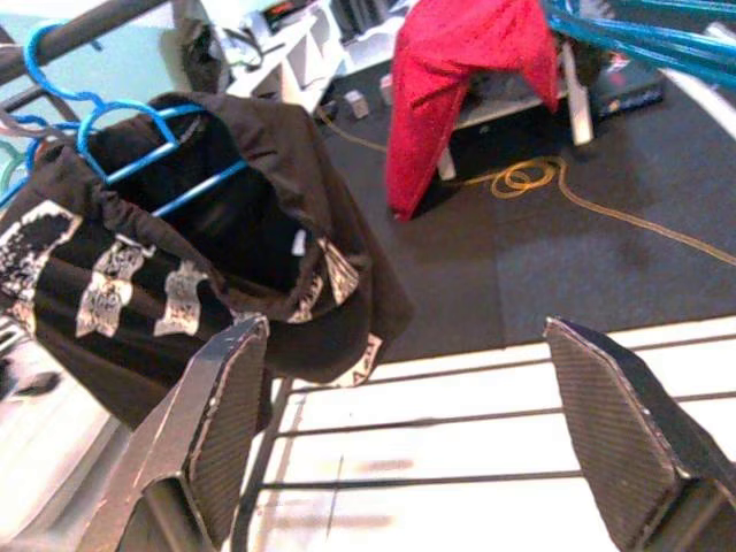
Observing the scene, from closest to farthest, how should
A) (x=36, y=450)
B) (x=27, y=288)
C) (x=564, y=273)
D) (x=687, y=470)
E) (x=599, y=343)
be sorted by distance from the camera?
(x=687, y=470) < (x=599, y=343) < (x=27, y=288) < (x=36, y=450) < (x=564, y=273)

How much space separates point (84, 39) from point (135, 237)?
0.156 m

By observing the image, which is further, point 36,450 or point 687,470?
point 36,450

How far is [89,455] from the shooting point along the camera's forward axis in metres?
0.839

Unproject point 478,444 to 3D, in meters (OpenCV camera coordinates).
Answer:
(0.213, 0.331, 0.892)

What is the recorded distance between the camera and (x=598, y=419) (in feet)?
0.294

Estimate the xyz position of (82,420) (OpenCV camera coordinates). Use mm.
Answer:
(-522, 273, 857)

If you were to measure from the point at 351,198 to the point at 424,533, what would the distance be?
2.045 feet

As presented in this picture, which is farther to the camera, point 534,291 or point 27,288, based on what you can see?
point 534,291

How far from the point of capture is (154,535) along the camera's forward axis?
66 mm

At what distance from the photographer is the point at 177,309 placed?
1.484 ft

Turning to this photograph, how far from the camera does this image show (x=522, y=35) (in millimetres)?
1209

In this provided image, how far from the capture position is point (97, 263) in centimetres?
41.4

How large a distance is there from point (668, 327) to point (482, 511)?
512 mm

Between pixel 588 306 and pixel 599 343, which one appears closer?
pixel 599 343

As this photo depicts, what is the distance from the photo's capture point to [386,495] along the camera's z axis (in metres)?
0.886

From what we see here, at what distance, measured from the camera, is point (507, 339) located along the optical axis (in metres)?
1.047

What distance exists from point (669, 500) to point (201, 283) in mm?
437

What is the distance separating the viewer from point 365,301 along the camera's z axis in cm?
54.4

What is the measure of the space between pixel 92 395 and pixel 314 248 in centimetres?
26.3

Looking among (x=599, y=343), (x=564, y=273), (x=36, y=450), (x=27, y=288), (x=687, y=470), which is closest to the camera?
(x=687, y=470)

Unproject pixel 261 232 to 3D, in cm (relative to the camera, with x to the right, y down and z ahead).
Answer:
(-11.1, -4.0, 49.1)

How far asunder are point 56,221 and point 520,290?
3.227 ft
